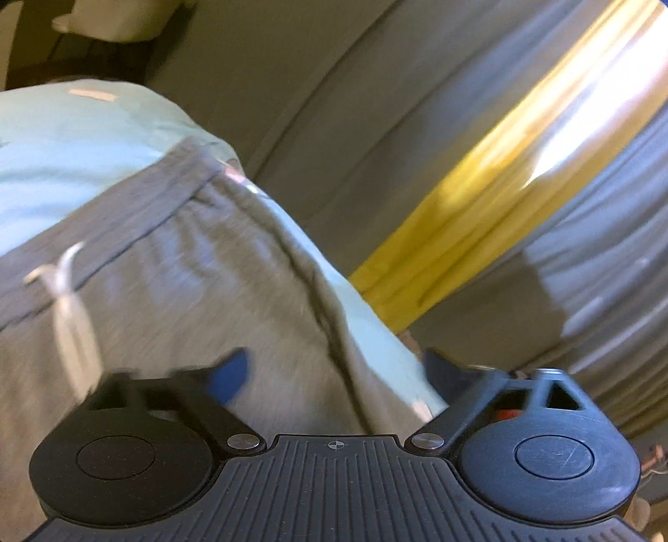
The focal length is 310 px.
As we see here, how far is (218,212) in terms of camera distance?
10.75 inches

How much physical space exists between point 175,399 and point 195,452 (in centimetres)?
2.7

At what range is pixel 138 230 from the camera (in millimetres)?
209

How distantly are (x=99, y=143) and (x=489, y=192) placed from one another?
913mm

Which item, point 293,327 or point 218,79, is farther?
point 218,79

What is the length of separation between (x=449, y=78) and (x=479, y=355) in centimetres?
95.2

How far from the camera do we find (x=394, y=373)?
13.74 inches

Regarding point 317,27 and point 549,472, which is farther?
point 317,27

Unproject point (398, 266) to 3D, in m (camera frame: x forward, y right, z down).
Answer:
(1.020, 0.210, -0.034)

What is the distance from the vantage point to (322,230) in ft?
3.41

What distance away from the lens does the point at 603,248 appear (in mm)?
728

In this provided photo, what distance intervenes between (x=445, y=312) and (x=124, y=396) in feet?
3.65

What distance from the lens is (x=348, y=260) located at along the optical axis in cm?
108.0

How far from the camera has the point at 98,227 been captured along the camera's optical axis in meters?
0.19

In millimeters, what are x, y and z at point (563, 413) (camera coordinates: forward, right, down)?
(60, 60, 36)

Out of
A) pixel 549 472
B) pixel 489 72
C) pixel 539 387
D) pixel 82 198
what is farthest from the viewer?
pixel 489 72

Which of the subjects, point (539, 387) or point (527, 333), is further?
point (527, 333)

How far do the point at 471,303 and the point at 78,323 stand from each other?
1.09 metres

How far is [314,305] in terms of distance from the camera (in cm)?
29.7

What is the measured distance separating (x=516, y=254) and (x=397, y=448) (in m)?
1.02

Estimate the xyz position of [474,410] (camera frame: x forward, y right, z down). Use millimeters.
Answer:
(72, 37, 35)

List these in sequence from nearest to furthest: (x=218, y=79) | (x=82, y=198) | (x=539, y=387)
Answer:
(x=539, y=387) < (x=82, y=198) < (x=218, y=79)

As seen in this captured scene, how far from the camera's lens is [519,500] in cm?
3.9
